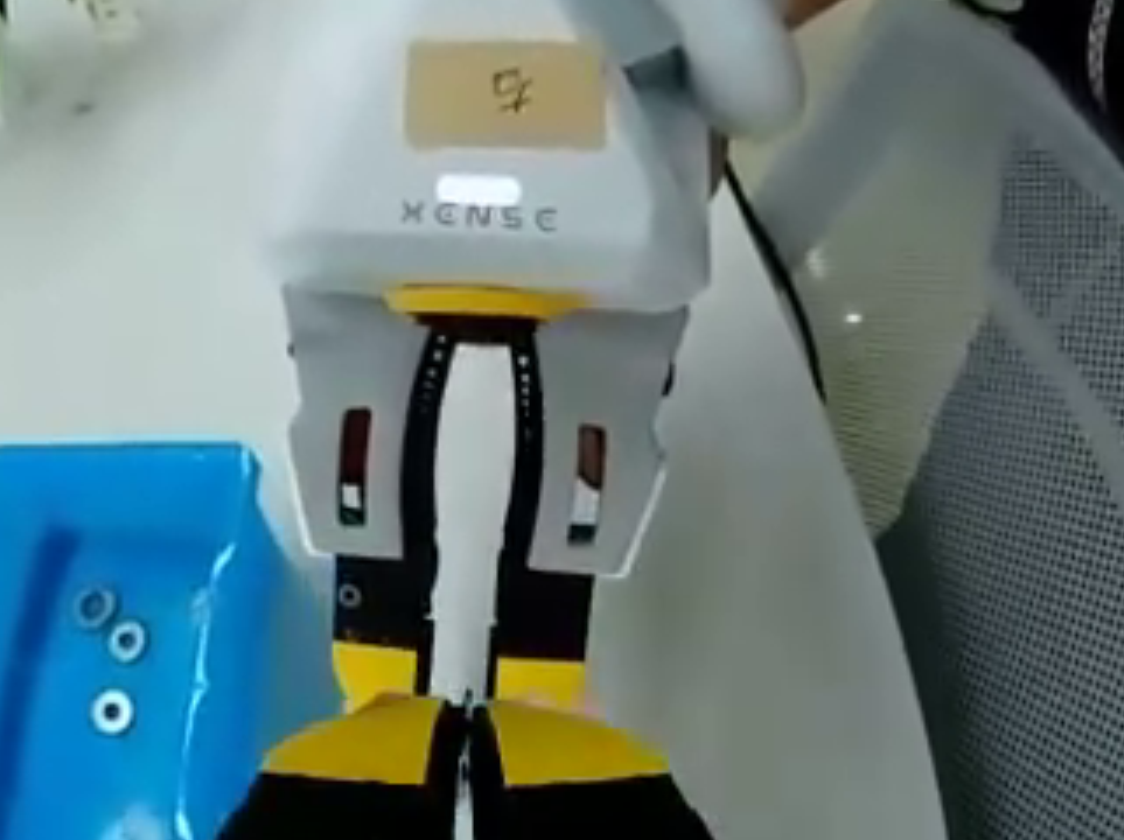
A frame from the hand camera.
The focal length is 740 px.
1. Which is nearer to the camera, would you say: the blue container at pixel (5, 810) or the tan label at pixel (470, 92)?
tan label
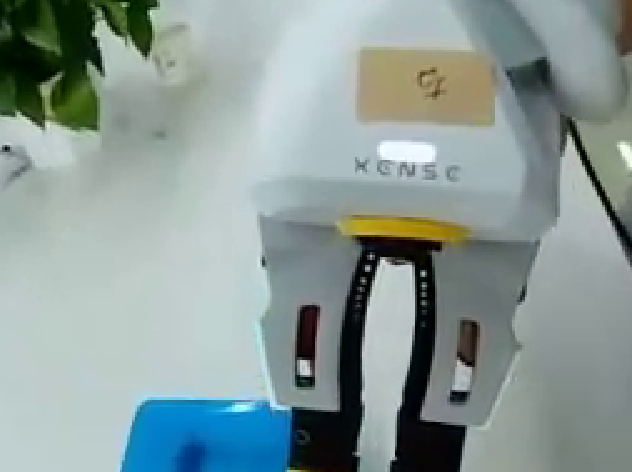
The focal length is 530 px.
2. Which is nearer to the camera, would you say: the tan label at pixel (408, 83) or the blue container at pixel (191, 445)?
tan label
